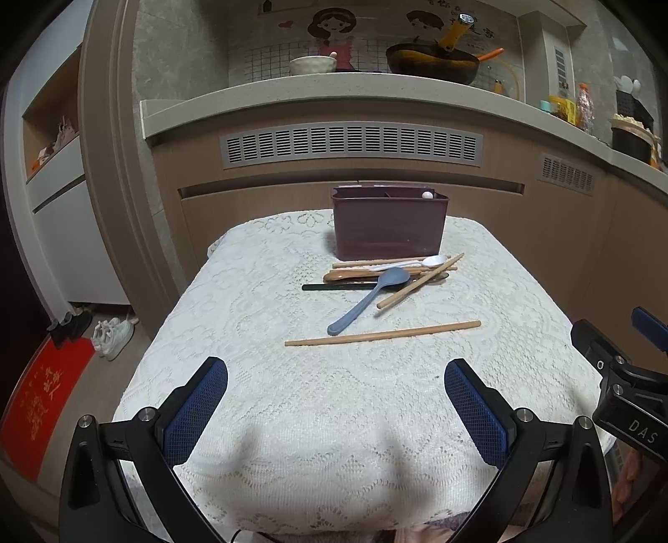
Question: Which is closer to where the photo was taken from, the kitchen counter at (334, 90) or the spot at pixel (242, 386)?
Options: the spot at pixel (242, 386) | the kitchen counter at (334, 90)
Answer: the spot at pixel (242, 386)

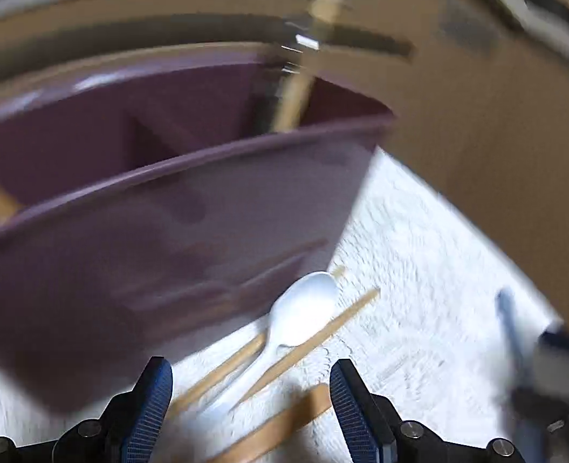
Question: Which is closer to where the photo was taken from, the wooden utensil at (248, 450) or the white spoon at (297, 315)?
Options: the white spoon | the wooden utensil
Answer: the wooden utensil

